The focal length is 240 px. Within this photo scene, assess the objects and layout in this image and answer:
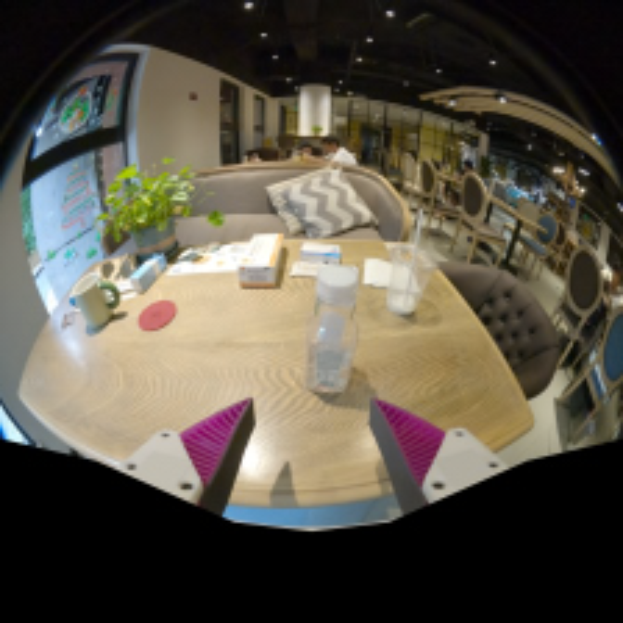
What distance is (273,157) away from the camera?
328.9cm

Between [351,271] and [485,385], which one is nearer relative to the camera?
[351,271]

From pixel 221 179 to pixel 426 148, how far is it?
592.3 centimetres

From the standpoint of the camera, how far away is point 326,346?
0.25 meters

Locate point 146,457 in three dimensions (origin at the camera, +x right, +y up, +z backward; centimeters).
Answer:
(-7.1, -6.3, -6.9)

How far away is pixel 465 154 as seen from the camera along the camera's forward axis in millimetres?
4349

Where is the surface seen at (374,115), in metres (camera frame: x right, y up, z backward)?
(1.536, 4.832, -4.372)

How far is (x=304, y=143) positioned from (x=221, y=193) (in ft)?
10.40

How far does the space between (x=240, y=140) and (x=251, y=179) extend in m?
3.48

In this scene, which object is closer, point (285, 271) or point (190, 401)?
point (190, 401)

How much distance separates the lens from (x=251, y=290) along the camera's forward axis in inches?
18.75

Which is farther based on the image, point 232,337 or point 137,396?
point 232,337

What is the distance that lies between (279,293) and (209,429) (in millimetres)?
376

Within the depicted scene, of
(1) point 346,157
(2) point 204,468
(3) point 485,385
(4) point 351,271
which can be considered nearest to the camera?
(2) point 204,468

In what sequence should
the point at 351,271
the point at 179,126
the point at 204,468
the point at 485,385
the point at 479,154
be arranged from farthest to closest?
the point at 479,154
the point at 179,126
the point at 485,385
the point at 351,271
the point at 204,468

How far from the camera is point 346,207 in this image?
1217mm

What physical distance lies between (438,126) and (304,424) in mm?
7101

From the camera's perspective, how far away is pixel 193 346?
35.8 centimetres

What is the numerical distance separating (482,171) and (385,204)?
5486mm

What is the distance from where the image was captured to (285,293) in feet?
1.55

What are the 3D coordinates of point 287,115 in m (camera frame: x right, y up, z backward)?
(-0.618, 5.003, -4.680)

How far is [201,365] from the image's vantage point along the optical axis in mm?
330

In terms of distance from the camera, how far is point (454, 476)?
62mm
